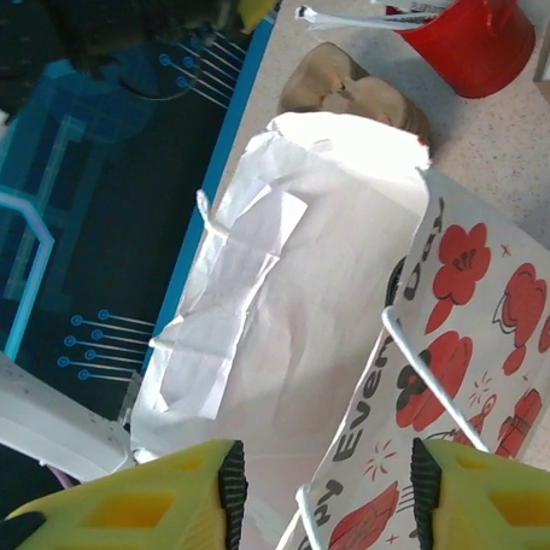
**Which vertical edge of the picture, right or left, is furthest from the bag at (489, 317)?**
Left

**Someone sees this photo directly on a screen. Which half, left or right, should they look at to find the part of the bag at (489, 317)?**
Right

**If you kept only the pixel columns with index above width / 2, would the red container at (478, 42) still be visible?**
Yes

